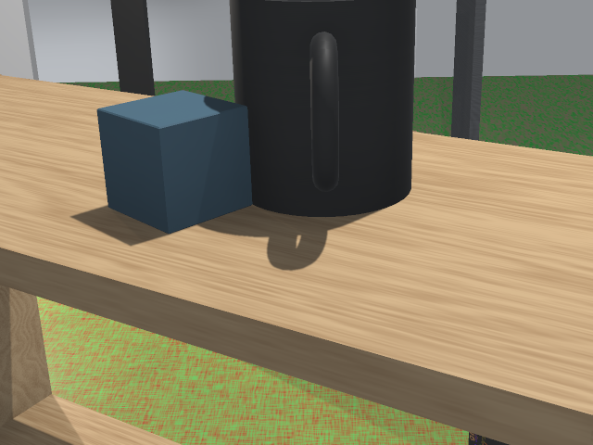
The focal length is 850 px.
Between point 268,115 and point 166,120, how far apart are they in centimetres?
4.1

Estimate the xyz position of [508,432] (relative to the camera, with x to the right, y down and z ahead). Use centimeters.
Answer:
(5.8, 5.7, 23.1)

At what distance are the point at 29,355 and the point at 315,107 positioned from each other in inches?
19.11

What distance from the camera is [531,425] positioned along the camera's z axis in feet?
0.742

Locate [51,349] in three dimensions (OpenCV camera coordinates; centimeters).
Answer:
(-23.8, 12.3, 83.2)

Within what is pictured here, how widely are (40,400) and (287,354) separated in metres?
0.512

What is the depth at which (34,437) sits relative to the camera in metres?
0.672

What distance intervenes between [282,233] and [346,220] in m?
0.029

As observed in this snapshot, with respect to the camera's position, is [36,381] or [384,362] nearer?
[384,362]

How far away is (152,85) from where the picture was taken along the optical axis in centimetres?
278.9

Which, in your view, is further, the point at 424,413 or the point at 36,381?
the point at 36,381

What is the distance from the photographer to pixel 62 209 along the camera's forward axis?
1.192ft

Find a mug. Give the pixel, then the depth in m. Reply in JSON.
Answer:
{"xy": [363, 102], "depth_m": 0.332}

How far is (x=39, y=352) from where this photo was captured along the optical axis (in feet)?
2.322

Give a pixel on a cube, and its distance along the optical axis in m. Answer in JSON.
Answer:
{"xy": [176, 158], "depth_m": 0.327}

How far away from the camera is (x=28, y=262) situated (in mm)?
321

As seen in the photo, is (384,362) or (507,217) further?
(507,217)

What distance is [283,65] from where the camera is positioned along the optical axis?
0.328 metres

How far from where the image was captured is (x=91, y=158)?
431 mm
